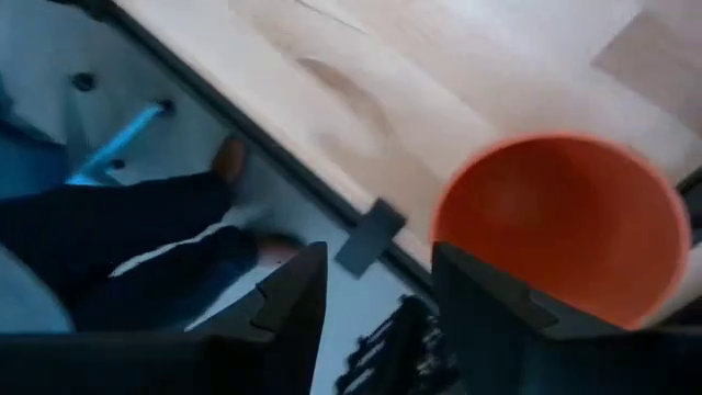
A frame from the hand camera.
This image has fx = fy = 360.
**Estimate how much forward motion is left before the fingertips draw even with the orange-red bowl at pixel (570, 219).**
0.089 metres

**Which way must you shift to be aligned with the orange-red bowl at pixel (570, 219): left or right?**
Right

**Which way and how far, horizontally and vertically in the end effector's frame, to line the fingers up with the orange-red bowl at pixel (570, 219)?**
Right 0.115 metres, down 0.028 metres

